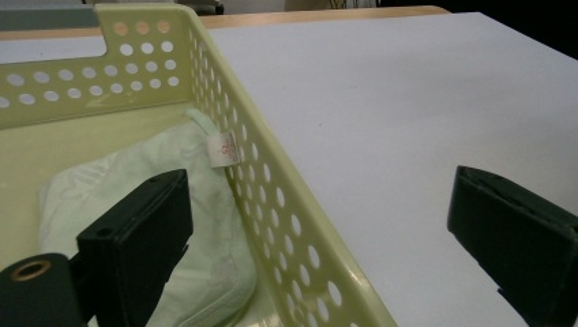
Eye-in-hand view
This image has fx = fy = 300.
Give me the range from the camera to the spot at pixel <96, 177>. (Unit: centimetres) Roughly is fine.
18

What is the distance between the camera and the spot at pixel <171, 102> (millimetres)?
268

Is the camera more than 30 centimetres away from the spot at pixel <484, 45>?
Yes.

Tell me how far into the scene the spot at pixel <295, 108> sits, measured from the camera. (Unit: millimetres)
292

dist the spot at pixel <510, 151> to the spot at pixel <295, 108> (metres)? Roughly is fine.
0.21

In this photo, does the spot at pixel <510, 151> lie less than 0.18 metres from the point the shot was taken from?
No.

